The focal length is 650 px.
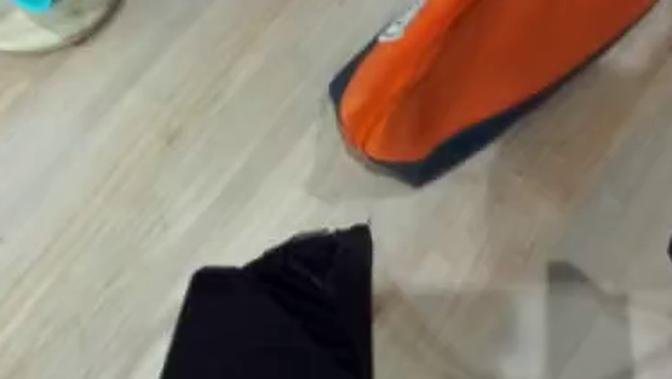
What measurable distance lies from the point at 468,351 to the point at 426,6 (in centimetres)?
17.0

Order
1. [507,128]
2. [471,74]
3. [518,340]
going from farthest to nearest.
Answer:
[507,128] → [518,340] → [471,74]

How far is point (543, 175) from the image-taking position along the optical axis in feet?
1.147

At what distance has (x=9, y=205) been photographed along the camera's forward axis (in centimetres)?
35.2

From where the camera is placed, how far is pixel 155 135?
360mm

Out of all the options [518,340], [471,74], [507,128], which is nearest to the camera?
[471,74]

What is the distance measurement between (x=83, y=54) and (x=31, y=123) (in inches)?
1.84

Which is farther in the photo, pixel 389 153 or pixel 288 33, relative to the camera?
pixel 288 33

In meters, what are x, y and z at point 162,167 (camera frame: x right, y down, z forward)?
(-0.092, -0.011, 0.355)

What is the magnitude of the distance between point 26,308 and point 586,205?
11.60 inches

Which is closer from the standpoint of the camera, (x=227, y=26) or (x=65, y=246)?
(x=65, y=246)

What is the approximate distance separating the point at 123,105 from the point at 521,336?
0.806 feet

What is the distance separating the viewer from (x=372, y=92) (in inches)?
11.82

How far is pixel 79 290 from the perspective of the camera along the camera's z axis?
0.340 metres

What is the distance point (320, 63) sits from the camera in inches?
14.52

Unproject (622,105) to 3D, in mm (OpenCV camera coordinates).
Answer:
(161, -47, 359)

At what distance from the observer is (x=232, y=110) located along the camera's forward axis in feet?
1.190

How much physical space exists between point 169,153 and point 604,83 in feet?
0.802

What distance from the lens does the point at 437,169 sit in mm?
351

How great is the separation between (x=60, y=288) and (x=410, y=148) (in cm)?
19.1

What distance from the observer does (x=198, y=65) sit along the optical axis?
0.370 meters

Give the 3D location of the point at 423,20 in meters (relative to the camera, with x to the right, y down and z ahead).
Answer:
(0.037, -0.072, 0.278)
